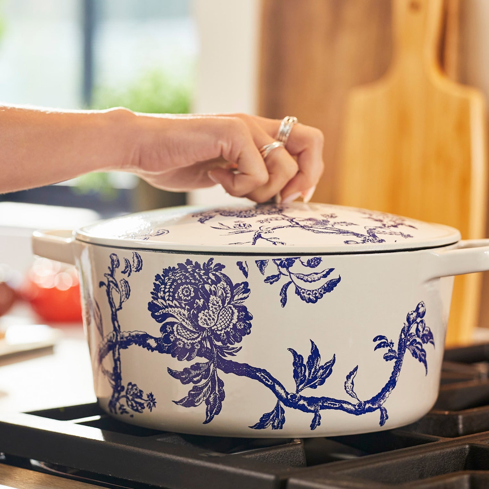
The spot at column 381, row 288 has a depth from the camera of 54 cm.
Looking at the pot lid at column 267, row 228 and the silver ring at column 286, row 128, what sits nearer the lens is the pot lid.
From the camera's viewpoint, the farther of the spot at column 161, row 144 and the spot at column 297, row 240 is the spot at column 161, row 144.
